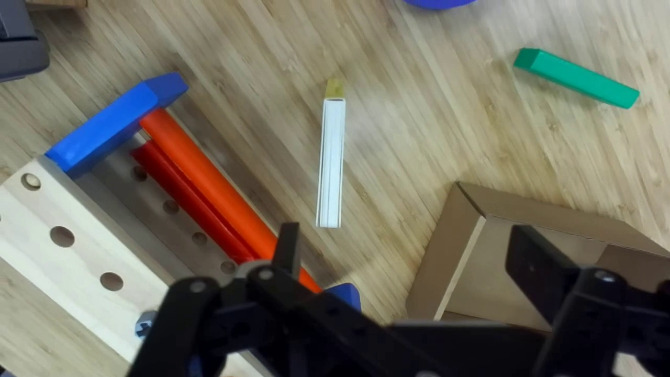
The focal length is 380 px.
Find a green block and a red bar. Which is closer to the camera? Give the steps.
Green block: at (547, 66), depth ≈ 28.5 cm
Red bar: at (149, 156), depth ≈ 32.9 cm
Compare the depths: 28.5 < 32.9
Closer to the camera: green block
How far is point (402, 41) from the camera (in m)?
0.305
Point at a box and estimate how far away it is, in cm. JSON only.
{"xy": [475, 210], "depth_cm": 29.9}
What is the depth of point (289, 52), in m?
0.307
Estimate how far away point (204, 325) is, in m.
0.097
